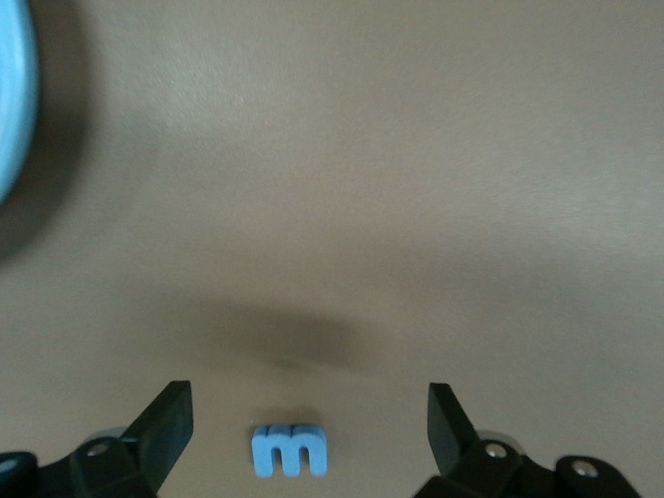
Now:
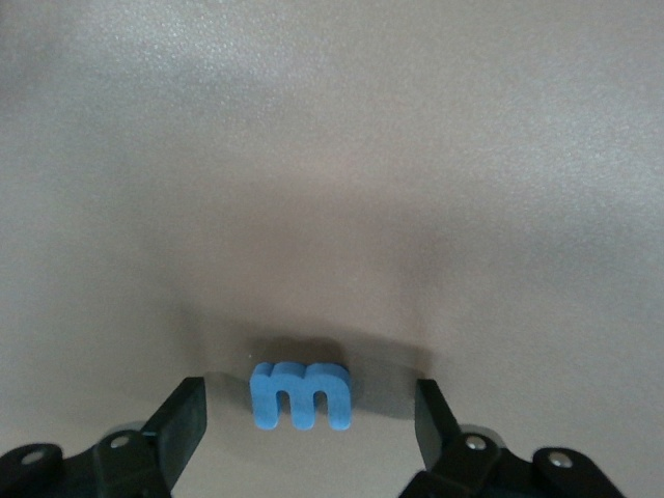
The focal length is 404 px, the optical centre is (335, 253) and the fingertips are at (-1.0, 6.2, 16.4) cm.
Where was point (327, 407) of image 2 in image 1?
[309, 459]
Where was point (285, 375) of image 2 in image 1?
[278, 435]
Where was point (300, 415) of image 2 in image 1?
[289, 466]
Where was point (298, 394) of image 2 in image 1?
[287, 450]
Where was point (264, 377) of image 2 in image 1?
[261, 437]
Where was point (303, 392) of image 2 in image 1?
[291, 448]
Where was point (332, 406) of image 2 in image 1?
[312, 457]
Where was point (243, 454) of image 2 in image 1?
out of view
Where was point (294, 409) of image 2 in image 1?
[284, 461]
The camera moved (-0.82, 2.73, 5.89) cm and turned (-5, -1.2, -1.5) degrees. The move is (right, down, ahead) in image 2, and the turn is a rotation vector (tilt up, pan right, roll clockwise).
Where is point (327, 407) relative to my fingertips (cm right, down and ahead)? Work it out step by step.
Same point in image 1: (309, 459)
Lens distortion: small, but the point shifts too little to triangulate reliably
Depth by eye ≈ 15.6 cm
Right of the camera = (x − centre x) × depth ÷ focal length = (327 − 335) × 15.6 ÷ 404 = -0.3 cm
Down from the camera = (y − centre y) × depth ÷ focal length = (407 − 253) × 15.6 ÷ 404 = 5.9 cm
Offset = (right, down, depth) − fingertips = (-0.3, 5.9, 15.6) − (-1.0, 6.2, 16.4) = (0.7, -0.3, -0.8) cm
If I closed now, would that point be between the fingertips? yes
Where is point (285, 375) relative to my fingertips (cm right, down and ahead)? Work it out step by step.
Same point in image 1: (278, 435)
Lens distortion: small, but the point shifts too little to triangulate reliably
Depth by eye ≈ 14.4 cm
Right of the camera = (x − centre x) × depth ÷ focal length = (285 − 335) × 14.4 ÷ 404 = -1.8 cm
Down from the camera = (y − centre y) × depth ÷ focal length = (375 − 253) × 14.4 ÷ 404 = 4.3 cm
Offset = (right, down, depth) − fingertips = (-1.8, 4.3, 14.4) − (-1.0, 6.2, 16.4) = (-0.8, -1.9, -2.0) cm
If I closed now, would that point be between the fingertips? no
